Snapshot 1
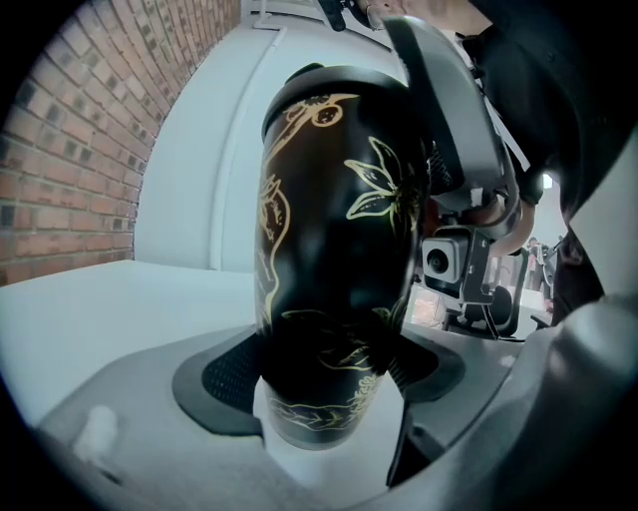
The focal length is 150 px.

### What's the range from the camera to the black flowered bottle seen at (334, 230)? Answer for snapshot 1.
0.057 meters

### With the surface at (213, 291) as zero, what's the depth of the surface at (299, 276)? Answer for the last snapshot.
-0.278 meters

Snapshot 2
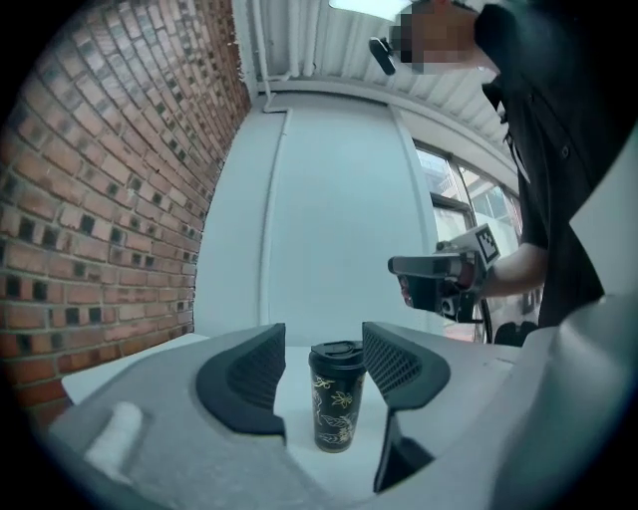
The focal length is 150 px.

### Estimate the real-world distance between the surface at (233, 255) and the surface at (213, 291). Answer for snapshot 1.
0.188 meters

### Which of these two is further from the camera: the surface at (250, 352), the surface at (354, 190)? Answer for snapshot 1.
the surface at (250, 352)

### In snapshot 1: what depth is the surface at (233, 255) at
0.500 meters

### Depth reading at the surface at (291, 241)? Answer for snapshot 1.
0.062 meters

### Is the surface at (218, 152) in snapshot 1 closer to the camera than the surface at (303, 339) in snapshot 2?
yep

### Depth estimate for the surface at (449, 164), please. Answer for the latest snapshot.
1.410 meters

